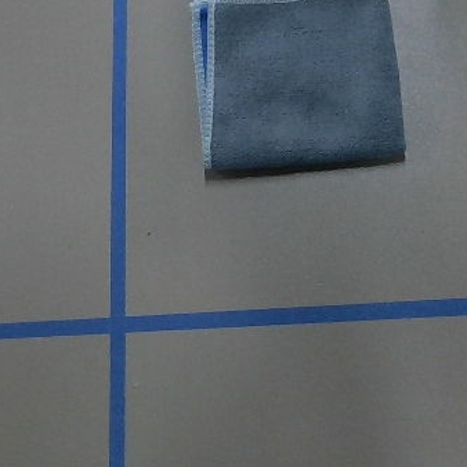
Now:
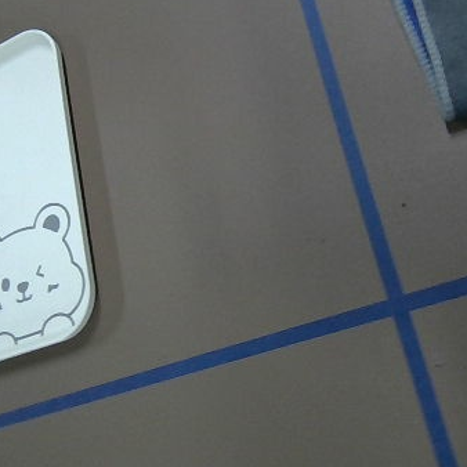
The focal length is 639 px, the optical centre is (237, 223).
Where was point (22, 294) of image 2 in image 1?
out of view
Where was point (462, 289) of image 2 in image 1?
[174, 324]
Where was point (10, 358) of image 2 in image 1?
out of view
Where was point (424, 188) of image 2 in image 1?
[170, 223]
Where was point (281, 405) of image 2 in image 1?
out of view
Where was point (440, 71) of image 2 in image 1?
[209, 121]
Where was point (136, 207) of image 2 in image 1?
out of view
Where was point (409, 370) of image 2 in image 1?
[109, 386]
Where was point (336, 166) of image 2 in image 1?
[100, 179]
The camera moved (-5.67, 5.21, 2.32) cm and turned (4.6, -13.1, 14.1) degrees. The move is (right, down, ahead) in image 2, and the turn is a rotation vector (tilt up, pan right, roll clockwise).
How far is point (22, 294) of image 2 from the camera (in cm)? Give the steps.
In image 1: out of view, so can't triangulate
Estimated depth ≈ 49.8 cm
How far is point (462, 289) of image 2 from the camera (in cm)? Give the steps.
In image 1: (174, 324)
Lens distortion: small
Corrected for the turn = (174, 324) rotated by (-4.6, 13.1, -14.1) degrees = (353, 373)
Shift in x = 353 - 462 = -109 px
Pixels from centre = 353 - 237 = 116 px
Depth = (focal length × move right - pixels from centre × move ahead) / shift = (639 × (-5.67) - 116 × 2.32) / (-109) = (-3623.13 - 269.12) / (-109) = -3892.25 / (-109) = 35.7 cm
